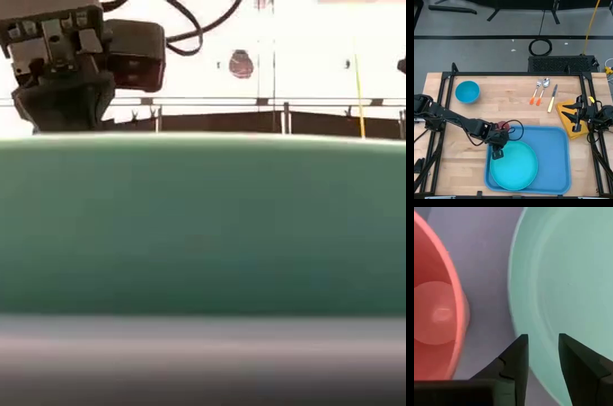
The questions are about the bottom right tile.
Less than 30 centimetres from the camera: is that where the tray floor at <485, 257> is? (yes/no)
Yes.
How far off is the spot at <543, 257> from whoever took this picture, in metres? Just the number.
0.164
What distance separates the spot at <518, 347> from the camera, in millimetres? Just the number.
85
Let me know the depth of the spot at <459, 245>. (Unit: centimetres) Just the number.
15.9
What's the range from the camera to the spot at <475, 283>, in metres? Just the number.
0.160
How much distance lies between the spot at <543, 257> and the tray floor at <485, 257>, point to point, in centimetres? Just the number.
5.3
